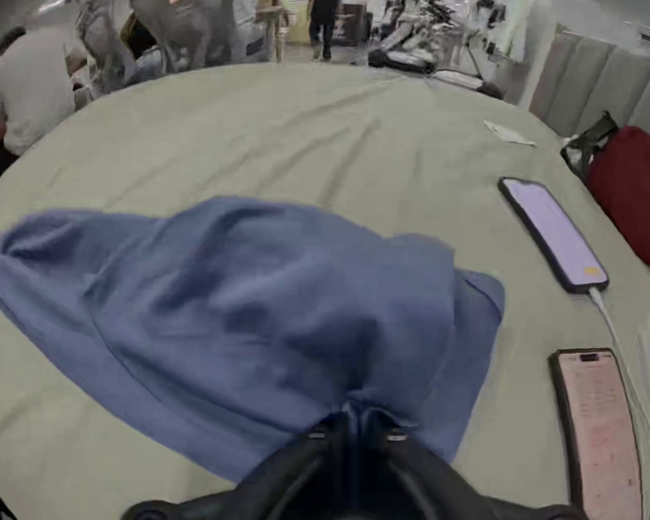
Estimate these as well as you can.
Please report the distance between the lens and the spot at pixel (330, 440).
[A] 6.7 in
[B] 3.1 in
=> [B]
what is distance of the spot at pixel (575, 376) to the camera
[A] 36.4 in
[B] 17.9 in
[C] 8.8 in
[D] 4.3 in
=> [D]
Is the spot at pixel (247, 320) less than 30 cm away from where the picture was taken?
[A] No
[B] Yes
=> [B]
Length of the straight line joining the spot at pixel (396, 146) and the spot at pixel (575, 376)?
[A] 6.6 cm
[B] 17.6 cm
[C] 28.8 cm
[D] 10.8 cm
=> [C]
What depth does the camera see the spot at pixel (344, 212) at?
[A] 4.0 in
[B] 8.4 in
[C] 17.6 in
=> [B]
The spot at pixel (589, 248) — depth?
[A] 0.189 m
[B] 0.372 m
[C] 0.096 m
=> [A]
